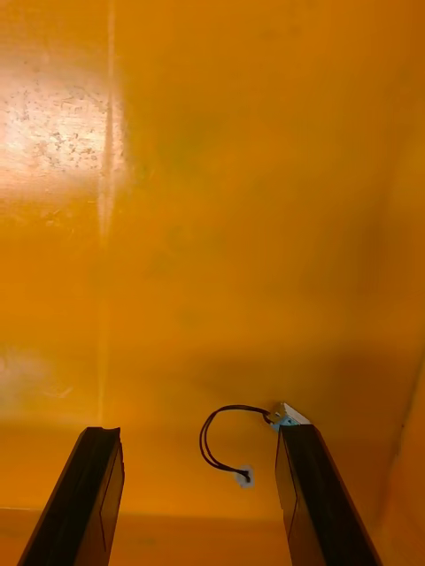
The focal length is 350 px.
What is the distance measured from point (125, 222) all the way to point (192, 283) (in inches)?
1.51

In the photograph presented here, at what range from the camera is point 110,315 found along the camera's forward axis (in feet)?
0.51

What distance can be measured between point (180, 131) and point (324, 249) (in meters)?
0.08

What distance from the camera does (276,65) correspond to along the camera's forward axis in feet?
0.43

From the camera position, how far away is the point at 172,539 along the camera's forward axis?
179 millimetres

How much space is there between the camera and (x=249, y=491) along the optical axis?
0.599ft

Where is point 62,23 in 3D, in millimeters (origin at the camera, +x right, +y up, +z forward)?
(-52, 92, 125)

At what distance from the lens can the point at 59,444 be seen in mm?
172

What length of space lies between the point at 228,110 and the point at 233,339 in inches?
3.79

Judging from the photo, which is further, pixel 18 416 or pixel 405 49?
pixel 18 416

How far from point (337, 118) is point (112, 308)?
122mm

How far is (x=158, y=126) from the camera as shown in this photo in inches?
5.33

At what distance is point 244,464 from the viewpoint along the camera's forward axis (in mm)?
178

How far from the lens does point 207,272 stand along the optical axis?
0.15 metres

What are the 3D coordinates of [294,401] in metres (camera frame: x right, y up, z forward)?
(0.044, -0.062, 0.168)

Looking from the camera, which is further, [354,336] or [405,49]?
[354,336]
